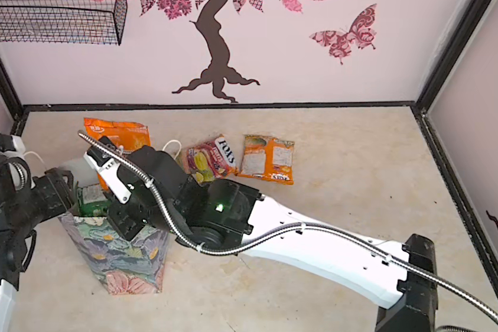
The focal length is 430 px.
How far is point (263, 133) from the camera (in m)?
1.169
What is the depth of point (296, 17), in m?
1.075
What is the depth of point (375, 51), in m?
1.170
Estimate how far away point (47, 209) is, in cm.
65.1
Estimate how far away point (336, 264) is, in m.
0.470
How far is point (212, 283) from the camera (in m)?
0.904
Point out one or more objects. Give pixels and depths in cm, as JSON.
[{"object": "small orange snack packet", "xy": [273, 159], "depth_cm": 108.0}, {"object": "yellow-pink Fox's candy packet", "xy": [210, 160], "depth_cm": 106.4}]
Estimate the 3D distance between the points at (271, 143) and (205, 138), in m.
0.177
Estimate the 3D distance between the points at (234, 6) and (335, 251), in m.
0.743
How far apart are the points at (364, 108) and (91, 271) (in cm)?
85.9
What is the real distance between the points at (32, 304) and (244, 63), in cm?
79.1
